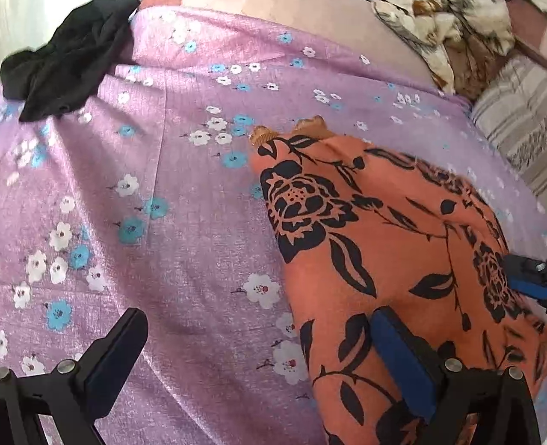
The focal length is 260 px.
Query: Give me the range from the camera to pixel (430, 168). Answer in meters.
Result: Close to 0.21 m.
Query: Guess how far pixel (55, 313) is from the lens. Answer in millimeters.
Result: Roughly 117 mm.
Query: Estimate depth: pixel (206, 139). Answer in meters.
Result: Pixel (206, 139) sits about 0.25 m away.
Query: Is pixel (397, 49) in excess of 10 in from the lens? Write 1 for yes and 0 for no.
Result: 1
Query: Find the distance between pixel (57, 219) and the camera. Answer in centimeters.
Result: Somewhere near 16 cm.
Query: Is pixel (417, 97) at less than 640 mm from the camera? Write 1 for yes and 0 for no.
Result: 1
